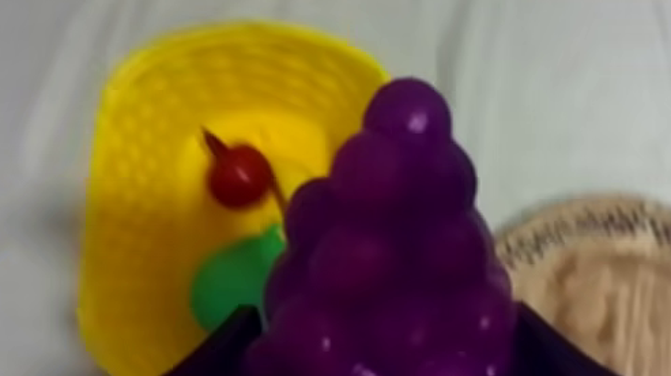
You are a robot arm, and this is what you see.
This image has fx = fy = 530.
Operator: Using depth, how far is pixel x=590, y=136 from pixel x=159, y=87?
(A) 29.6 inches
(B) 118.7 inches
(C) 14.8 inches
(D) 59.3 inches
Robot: C
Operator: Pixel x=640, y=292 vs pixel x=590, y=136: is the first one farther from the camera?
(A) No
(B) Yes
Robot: A
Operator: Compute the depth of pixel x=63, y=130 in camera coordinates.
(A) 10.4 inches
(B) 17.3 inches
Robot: B
